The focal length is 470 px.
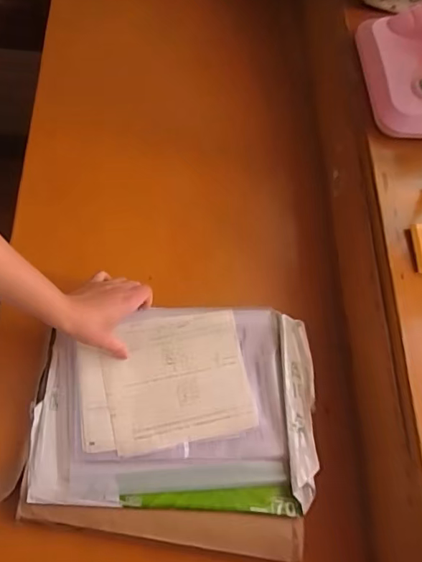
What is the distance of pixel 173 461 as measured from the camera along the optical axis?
1.924 ft

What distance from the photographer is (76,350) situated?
1.990 feet

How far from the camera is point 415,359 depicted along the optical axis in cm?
62.2

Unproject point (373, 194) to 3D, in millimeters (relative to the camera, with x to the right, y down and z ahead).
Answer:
(201, -121, 679)

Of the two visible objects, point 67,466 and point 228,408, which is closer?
point 67,466

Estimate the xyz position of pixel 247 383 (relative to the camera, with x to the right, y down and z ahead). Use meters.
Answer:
(0.033, 0.126, 0.635)

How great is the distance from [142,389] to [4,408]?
202mm

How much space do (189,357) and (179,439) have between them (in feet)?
0.33

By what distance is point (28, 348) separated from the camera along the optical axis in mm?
641

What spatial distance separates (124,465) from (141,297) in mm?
198

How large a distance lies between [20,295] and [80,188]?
1.352ft

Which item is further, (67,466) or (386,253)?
(386,253)

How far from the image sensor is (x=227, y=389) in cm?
62.6

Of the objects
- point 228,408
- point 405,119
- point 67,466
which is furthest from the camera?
point 405,119

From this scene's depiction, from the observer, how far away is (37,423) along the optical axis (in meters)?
0.57

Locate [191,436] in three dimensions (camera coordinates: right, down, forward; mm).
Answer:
(-35, 186, 600)

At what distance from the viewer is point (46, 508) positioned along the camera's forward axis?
0.54 metres

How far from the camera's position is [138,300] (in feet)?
1.86

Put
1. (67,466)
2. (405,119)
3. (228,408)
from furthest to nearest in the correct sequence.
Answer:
1. (405,119)
2. (228,408)
3. (67,466)

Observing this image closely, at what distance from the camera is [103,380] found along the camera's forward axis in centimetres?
58.9

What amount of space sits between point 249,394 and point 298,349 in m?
0.09

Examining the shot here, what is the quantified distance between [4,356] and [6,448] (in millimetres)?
120

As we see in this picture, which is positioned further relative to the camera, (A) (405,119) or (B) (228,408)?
(A) (405,119)
